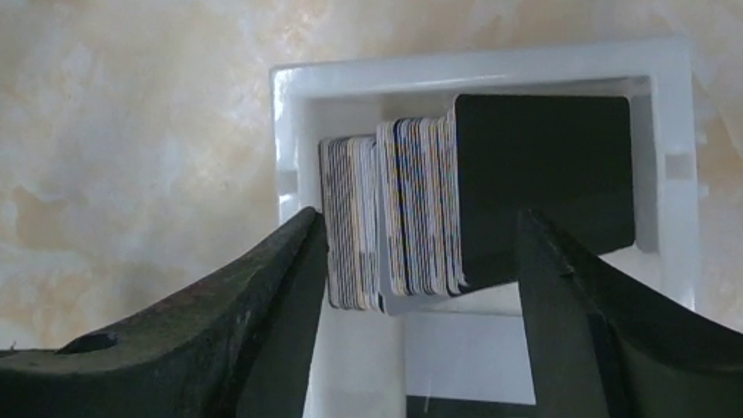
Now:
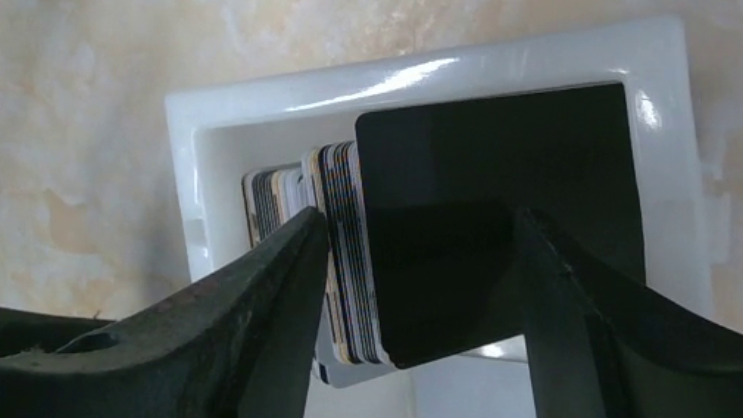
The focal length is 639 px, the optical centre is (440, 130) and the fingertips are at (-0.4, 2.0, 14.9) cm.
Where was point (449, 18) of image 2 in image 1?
[454, 38]
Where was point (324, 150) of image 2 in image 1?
[398, 123]
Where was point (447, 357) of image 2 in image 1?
[489, 288]
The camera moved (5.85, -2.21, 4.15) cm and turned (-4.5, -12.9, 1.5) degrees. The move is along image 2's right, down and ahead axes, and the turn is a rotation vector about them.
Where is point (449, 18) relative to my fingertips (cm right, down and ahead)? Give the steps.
Match in image 1: (454, 38)
Lens distortion: small
Without the rotation = (454, 38) rotated by (4.5, 12.9, -1.5) degrees = (599, -20)
Parallax in x = 599 − 449 = 150 px
Pixels from centre = 599 − 440 = 159 px
Depth = (focal length × move right − pixels from centre × move ahead) / parallax = (639 × 5.85 − 159 × 4.15) / 150 = (3738.15 − 659.85) / 150 = 3078.3 / 150 = 20.5 cm
Right of the camera = (x − centre x) × depth / focal length = (449 − 440) × 20.5 / 639 = 0.3 cm
Down from the camera = (y − centre y) × depth / focal length = (18 − 130) × 20.5 / 639 = -3.6 cm
From the fingertips = (right, down, depth) − fingertips = (0.3, -3.6, 20.5) − (-0.4, 2.0, 14.9) = (0.7, -5.6, 5.6) cm
Would closing now pinch that exact spot? no
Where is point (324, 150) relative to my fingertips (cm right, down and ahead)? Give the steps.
Match in image 1: (398, 123)
Lens distortion: small
Without the rotation = (398, 123) rotated by (4.5, 12.9, -1.5) degrees = (542, 71)
Parallax in x = 542 − 324 = 218 px
Pixels from centre = 542 − 440 = 102 px
Depth = (focal length × move right − pixels from centre × move ahead) / parallax = (639 × 5.85 − 102 × 4.15) / 218 = (3738.15 − 423.3) / 218 = 3314.85 / 218 = 15.2 cm
Right of the camera = (x − centre x) × depth / focal length = (324 − 440) × 15.2 / 639 = -2.8 cm
Down from the camera = (y − centre y) × depth / focal length = (150 − 130) × 15.2 / 639 = 0.5 cm
From the fingertips = (right, down, depth) − fingertips = (-2.8, 0.5, 15.2) − (-0.4, 2.0, 14.9) = (-2.4, -1.5, 0.3) cm
Would closing now pinch that exact spot? maybe
